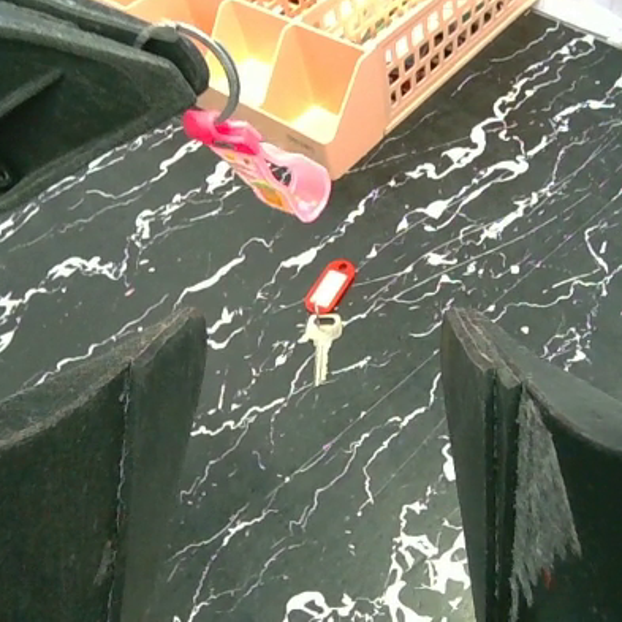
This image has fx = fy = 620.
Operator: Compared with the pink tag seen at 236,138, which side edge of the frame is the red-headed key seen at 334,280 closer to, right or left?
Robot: right
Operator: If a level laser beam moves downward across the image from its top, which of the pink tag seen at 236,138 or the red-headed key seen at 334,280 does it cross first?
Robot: the pink tag
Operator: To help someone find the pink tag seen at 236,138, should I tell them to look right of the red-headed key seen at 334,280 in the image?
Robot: no
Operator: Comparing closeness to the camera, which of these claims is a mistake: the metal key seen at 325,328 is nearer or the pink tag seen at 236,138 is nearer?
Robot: the metal key is nearer
